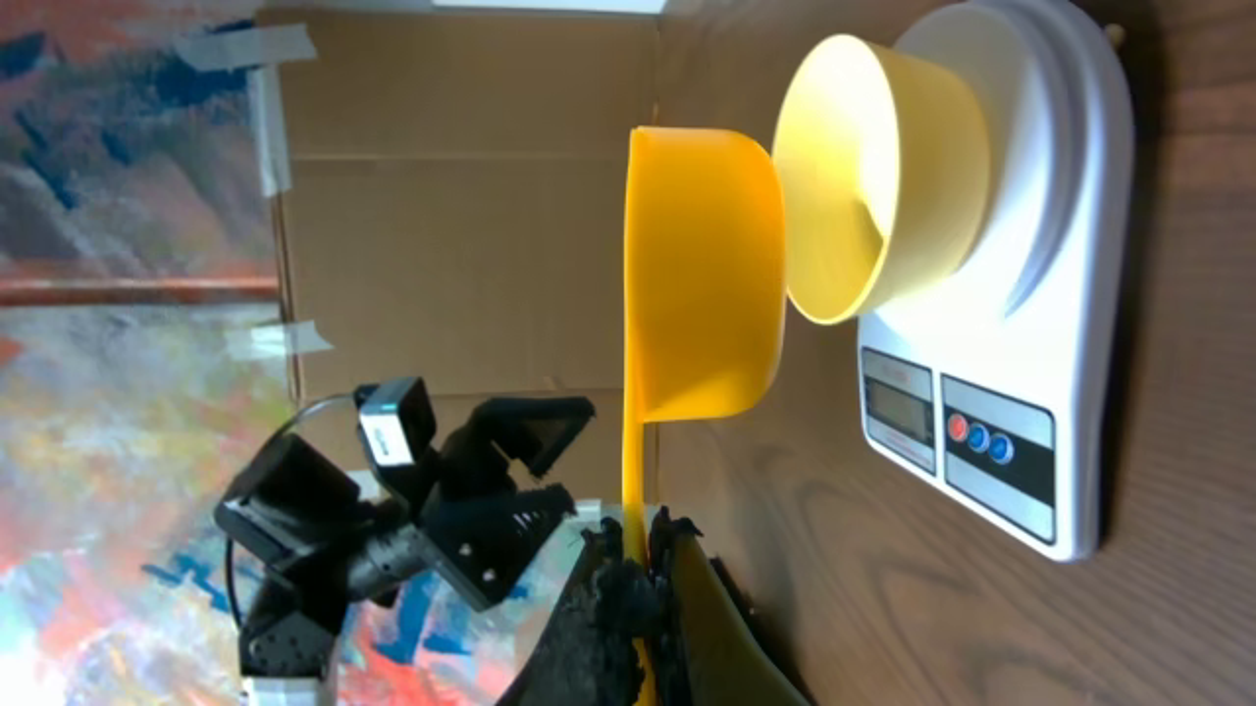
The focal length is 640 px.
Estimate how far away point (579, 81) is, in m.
1.01
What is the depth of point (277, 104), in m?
0.96
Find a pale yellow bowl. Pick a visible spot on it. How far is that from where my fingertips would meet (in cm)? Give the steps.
Where the fingertips would meet: pixel (620, 583), depth ≈ 9.5 cm
Pale yellow bowl: pixel (866, 183), depth ≈ 31.4 cm
Ahead = object depth - fingertip depth = 31.4 - 9.5 = 21.9 cm
Right of the fingertips ≈ 12.1 cm
Down from the fingertips ≈ -11.7 cm
Total distance = √(ahead² + right² + down²) = √(21.9² + 12.1² + (-11.7)²) = 27.6 cm
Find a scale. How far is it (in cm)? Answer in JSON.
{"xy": [988, 346], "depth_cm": 26.2}
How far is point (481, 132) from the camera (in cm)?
100.1
